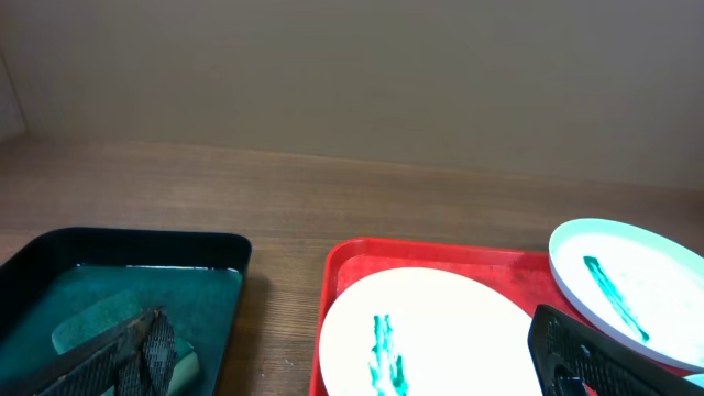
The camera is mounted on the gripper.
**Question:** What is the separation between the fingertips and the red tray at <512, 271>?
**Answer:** 34.3 cm

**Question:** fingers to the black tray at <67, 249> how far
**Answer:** 34.3 cm

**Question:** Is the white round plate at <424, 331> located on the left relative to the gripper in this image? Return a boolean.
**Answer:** False

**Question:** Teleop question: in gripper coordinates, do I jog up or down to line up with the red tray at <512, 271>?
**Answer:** Down

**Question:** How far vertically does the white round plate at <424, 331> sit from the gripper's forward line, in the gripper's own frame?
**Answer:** Down by 16.2 cm

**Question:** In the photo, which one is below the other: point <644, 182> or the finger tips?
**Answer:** The finger tips

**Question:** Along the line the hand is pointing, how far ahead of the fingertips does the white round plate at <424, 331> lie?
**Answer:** 15.1 cm

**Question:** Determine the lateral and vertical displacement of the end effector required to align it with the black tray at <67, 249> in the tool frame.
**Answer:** Left by 25.8 cm, down by 11.0 cm

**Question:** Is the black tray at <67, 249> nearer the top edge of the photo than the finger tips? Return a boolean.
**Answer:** True

